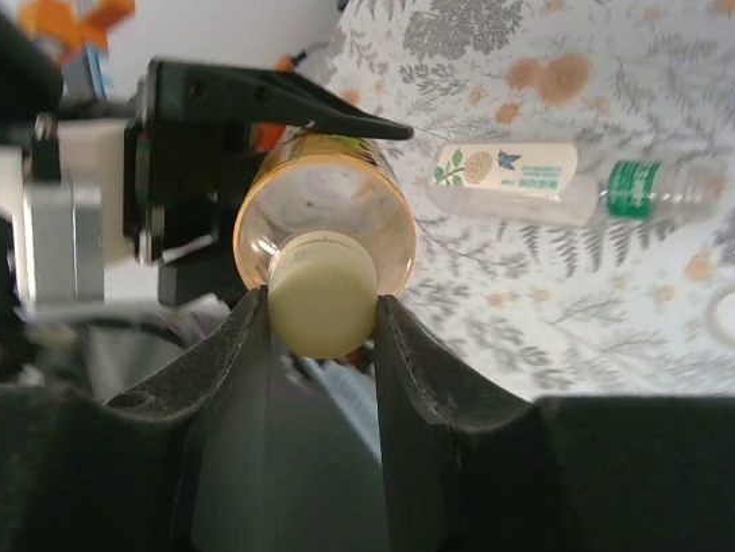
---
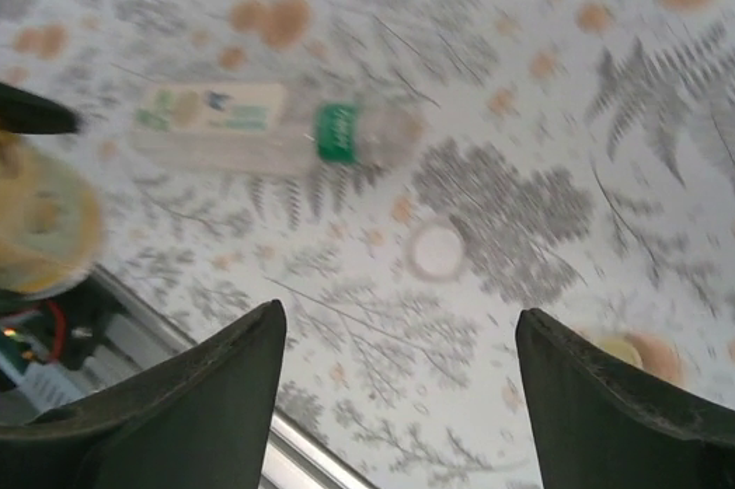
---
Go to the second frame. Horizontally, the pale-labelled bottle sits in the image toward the left.
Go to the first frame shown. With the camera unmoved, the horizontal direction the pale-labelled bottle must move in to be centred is left.
